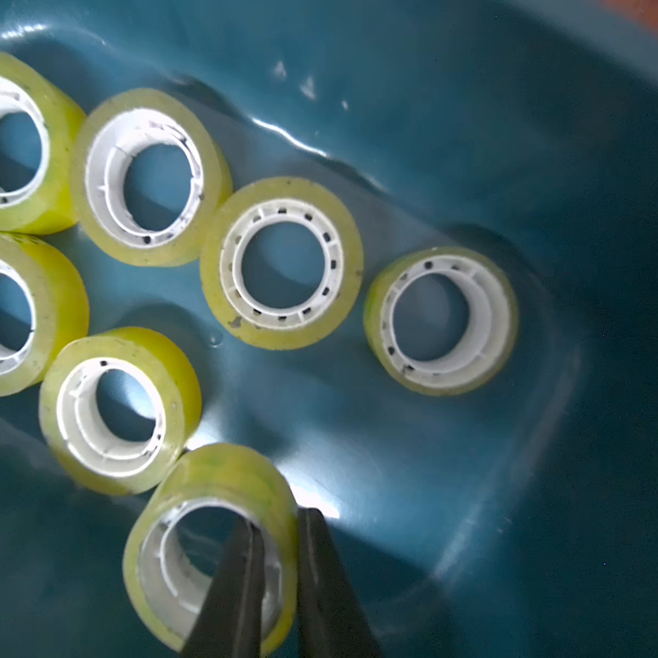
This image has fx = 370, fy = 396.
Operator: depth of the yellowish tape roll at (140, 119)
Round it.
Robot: I'd estimate 4 in.
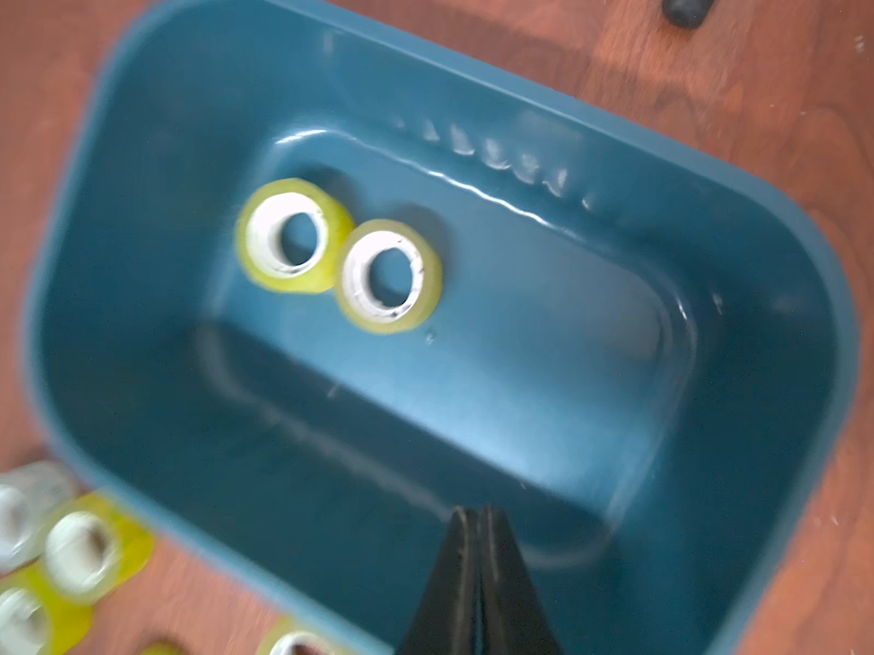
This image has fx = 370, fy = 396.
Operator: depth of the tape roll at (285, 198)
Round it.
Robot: I'd estimate 6 in.
